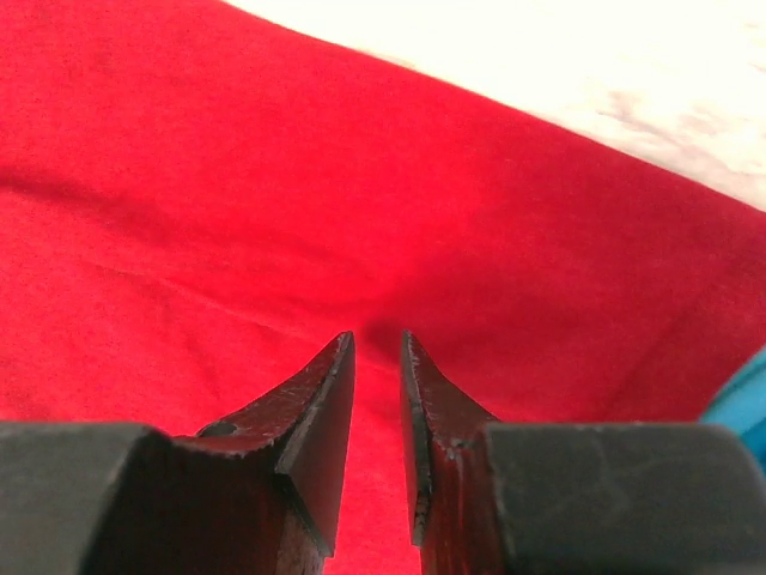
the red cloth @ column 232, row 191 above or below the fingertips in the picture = above
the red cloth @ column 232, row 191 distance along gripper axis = 0.040 metres
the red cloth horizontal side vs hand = left
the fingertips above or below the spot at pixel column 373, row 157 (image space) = below
